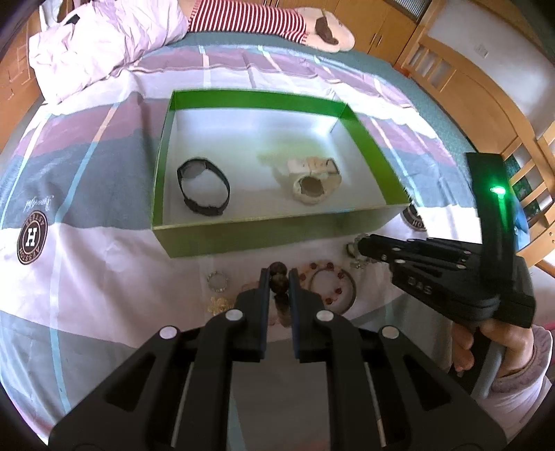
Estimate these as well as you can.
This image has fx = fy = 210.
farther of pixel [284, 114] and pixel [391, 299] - pixel [284, 114]
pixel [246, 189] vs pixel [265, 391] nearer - pixel [265, 391]
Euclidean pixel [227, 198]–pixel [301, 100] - 8 inches
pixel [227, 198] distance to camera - 9 inches
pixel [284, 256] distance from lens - 9 inches
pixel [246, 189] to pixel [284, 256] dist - 4 inches
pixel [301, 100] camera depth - 11 inches
